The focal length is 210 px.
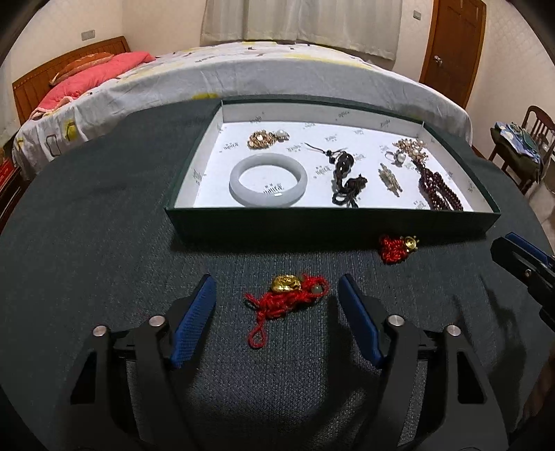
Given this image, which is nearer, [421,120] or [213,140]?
[213,140]

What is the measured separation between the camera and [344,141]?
249 mm

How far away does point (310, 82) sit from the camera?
16.70 inches

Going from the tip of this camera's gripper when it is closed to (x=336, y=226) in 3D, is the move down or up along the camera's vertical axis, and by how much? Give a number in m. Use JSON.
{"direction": "up", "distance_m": 0.034}

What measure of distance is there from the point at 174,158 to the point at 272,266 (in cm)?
17.6

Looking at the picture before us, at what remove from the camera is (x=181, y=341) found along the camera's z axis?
65mm

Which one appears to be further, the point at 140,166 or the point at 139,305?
the point at 140,166

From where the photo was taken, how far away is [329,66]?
1.313ft

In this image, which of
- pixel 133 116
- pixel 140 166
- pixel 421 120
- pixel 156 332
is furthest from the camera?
pixel 133 116

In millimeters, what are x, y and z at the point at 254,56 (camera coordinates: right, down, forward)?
(-63, -457, 451)

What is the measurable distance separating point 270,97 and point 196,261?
16.20 inches

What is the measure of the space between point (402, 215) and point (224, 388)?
6.15 inches

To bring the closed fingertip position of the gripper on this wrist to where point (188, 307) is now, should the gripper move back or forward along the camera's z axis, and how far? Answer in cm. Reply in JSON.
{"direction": "back", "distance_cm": 4.7}

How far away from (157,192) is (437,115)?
27.65 inches

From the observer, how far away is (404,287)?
130 millimetres

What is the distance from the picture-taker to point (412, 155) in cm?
24.2

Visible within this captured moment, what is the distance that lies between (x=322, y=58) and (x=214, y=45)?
1.373m

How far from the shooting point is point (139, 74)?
474mm

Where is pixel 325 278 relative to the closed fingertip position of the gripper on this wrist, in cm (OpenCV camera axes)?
(3.1, 0.1, 0.5)

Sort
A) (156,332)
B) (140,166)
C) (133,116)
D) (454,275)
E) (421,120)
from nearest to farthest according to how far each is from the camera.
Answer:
(156,332)
(454,275)
(140,166)
(421,120)
(133,116)

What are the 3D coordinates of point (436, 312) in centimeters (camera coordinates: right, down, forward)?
(11.7, 6.5, 11.6)

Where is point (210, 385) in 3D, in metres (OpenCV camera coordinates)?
(-0.037, 0.088, 0.089)

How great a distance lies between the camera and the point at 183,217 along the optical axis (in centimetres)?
12.7

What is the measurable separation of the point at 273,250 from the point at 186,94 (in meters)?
0.502

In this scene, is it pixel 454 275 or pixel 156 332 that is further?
pixel 454 275

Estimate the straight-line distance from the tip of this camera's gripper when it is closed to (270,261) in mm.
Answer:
16

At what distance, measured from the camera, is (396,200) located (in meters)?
0.185
